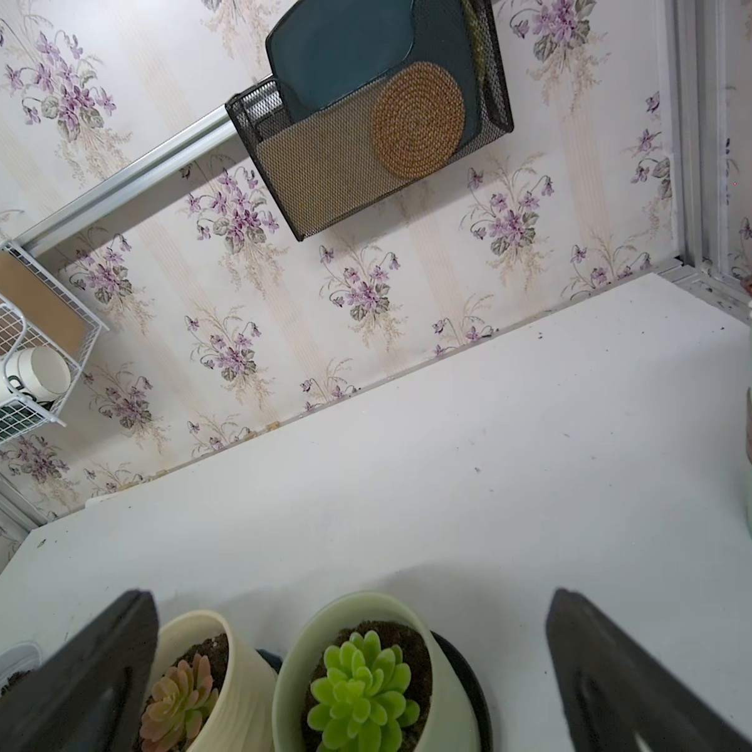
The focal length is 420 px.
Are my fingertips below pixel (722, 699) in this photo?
no

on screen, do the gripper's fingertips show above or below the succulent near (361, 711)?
above

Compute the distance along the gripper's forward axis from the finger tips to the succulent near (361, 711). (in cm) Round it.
6

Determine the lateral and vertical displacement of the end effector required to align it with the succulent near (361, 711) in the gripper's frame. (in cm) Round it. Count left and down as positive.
[-1, 16]

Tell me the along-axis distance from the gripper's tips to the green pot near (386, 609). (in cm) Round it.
11

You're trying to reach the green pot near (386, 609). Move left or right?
right

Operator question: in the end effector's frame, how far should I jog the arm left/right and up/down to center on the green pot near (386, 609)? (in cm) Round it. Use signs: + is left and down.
[-3, 15]

